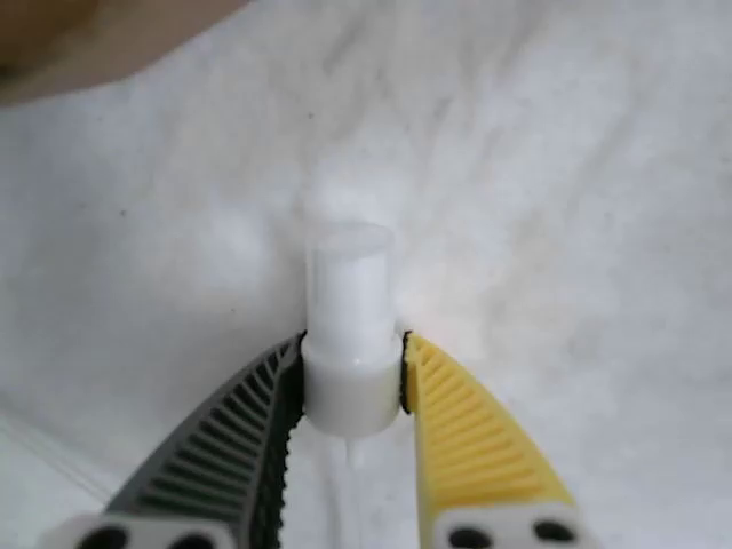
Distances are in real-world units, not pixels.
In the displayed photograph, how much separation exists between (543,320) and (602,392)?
0.089 feet

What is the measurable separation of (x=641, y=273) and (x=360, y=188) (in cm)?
6.6

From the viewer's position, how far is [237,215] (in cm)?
11.1

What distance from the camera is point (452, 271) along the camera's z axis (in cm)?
11.6

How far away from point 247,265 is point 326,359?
0.090 ft

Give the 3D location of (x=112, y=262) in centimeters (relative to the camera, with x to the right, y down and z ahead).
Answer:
(-5.6, -0.3, 11.5)

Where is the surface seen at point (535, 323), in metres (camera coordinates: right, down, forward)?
(0.040, 0.011, 0.122)

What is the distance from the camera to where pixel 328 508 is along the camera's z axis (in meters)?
0.146

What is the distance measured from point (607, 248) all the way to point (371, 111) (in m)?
0.060

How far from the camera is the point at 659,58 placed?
0.099 metres

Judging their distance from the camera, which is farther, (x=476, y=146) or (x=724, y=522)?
(x=724, y=522)

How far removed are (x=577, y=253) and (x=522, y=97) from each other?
3.7 centimetres

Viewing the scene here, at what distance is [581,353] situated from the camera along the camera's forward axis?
0.125 meters

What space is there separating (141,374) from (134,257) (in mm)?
31

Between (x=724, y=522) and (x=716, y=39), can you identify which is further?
(x=724, y=522)

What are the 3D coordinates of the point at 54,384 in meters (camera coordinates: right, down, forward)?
(-0.077, 0.027, 0.128)

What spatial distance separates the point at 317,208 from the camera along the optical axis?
0.361 ft

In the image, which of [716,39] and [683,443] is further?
[683,443]

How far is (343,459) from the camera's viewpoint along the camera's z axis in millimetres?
139

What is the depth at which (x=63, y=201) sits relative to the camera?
0.109 meters

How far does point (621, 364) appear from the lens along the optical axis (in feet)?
0.416
